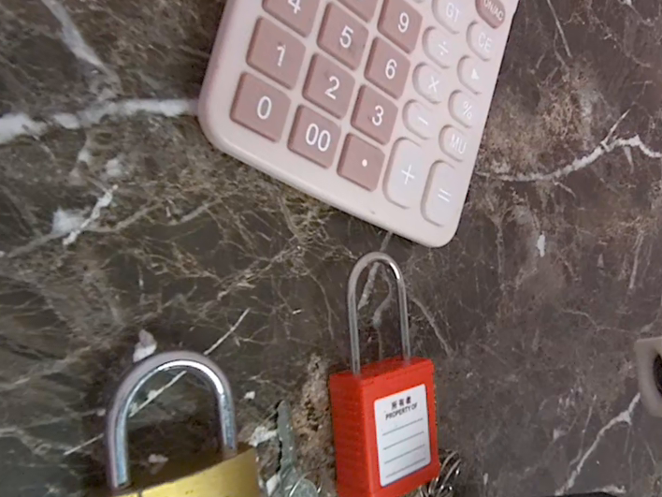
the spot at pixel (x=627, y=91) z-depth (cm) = 40
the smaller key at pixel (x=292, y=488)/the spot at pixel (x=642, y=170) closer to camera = smaller key at pixel (x=292, y=488)
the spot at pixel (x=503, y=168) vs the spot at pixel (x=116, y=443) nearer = spot at pixel (x=116, y=443)
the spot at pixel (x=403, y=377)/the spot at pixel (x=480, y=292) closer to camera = spot at pixel (x=403, y=377)
